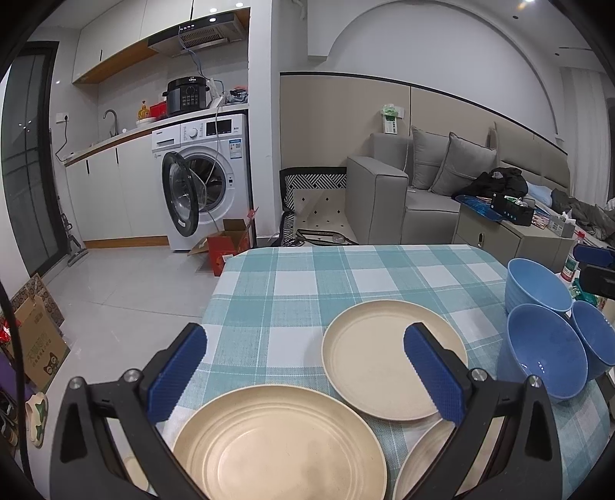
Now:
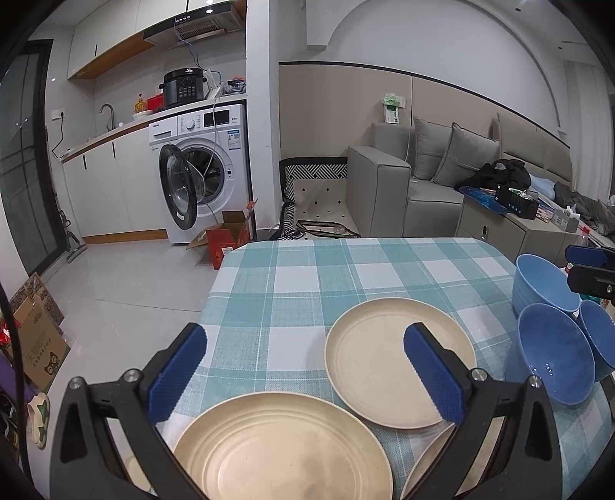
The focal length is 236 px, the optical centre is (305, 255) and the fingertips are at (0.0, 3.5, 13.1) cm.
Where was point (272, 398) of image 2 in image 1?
[271, 391]
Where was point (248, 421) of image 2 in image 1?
[248, 413]
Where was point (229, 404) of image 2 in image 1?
[230, 397]
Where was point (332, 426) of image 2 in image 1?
[328, 418]
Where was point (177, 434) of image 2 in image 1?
[178, 426]
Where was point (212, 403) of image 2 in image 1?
[213, 396]
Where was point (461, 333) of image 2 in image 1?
[453, 334]
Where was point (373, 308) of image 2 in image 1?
[369, 309]
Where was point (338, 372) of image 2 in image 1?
[334, 368]
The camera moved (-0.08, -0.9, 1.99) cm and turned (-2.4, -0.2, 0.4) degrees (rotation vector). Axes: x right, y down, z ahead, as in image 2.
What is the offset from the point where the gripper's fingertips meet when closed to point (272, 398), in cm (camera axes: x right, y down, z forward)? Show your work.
Match in image 1: (271, 391)
Lens distortion: too large to triangulate
Depth ≈ 20.0 cm
Right of the camera ≈ -3.2 cm
Down from the camera ≈ 14.0 cm
From the fingertips = (right, down, depth) - fingertips = (-3.2, 14.0, 20.0) - (0.0, 3.5, 13.1) = (-3.2, 10.5, 6.9) cm
Between the fingers? no
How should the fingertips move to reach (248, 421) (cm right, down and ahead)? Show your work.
Match in image 1: (248, 413)
Lens distortion: too large to triangulate
Depth ≈ 18.7 cm
Right of the camera ≈ -5.7 cm
Down from the camera ≈ 16.4 cm
From the fingertips = (right, down, depth) - fingertips = (-5.7, 16.4, 18.7) - (0.0, 3.5, 13.1) = (-5.7, 12.9, 5.6) cm
Between the fingers? no
